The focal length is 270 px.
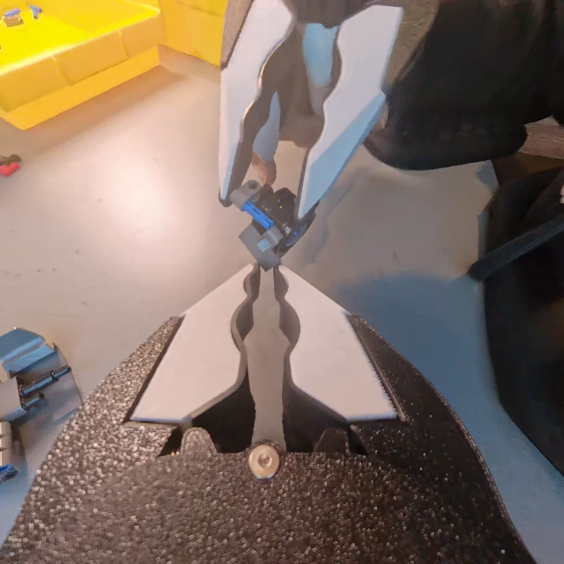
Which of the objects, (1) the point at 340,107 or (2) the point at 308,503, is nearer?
(2) the point at 308,503

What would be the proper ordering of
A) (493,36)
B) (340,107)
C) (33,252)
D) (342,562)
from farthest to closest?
(493,36) > (33,252) > (340,107) > (342,562)

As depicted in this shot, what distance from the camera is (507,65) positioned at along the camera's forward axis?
0.814ft

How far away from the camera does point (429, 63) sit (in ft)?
0.796

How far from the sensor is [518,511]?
0.453 feet

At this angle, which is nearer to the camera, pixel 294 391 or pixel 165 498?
pixel 165 498

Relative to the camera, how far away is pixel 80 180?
0.238m

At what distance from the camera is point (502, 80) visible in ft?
0.841

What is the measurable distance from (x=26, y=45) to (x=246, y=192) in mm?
470

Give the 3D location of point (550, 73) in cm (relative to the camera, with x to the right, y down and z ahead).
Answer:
(23.3, -18.0, 25.1)

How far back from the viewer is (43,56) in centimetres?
23.7

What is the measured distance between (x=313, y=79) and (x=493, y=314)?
19.7cm

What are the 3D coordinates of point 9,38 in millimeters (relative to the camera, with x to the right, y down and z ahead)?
(-365, -323, 355)

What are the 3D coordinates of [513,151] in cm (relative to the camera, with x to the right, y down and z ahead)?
(24.3, -13.6, 29.9)

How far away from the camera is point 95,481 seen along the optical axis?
49mm

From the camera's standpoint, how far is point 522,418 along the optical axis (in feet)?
0.509

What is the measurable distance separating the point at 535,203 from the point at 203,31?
1.299 ft

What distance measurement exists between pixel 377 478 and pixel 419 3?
17.8 centimetres

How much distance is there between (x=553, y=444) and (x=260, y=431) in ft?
0.508

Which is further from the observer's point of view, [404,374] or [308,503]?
[404,374]

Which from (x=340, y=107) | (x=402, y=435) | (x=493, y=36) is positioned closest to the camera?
(x=402, y=435)

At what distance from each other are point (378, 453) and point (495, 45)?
334 mm

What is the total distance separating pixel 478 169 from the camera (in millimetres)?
285
